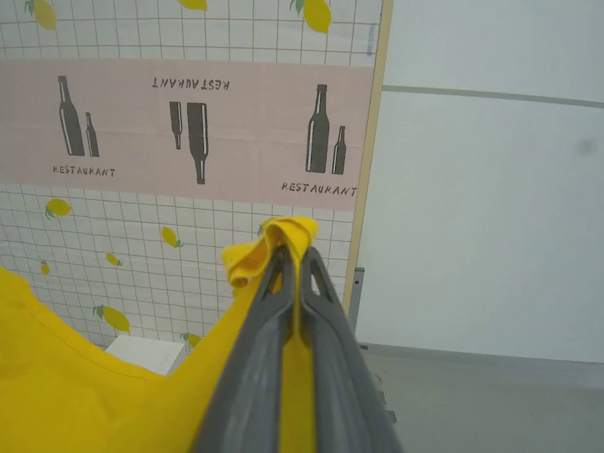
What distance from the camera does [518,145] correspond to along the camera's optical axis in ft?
2.661

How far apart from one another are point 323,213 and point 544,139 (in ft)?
1.965

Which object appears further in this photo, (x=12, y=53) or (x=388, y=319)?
(x=388, y=319)

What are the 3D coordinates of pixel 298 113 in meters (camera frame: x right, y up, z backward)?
(-0.007, 0.241, -0.663)

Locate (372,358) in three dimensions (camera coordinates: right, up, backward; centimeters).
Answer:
(24.5, -45.6, -108.9)

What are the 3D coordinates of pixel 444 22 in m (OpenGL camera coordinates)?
(0.334, 0.478, -0.729)

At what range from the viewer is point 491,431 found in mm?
893

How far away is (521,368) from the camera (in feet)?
3.536

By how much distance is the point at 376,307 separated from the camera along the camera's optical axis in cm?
102.1

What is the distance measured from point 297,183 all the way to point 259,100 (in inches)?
7.80

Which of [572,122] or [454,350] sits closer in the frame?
[572,122]

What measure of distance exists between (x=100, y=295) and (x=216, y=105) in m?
0.653

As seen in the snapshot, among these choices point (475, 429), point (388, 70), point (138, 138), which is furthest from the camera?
point (475, 429)

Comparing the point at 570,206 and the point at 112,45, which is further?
the point at 570,206

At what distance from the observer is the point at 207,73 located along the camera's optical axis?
0.645 m

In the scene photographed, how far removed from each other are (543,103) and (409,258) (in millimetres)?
512

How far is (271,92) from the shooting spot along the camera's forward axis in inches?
25.67

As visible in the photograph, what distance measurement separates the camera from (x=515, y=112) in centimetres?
78.4

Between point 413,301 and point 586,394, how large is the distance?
0.665 meters

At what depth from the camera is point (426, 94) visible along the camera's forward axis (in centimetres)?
78.8

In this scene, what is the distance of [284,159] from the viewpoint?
700 mm

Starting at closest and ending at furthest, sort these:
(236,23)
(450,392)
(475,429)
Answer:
(236,23)
(475,429)
(450,392)

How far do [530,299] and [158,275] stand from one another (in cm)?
110.0
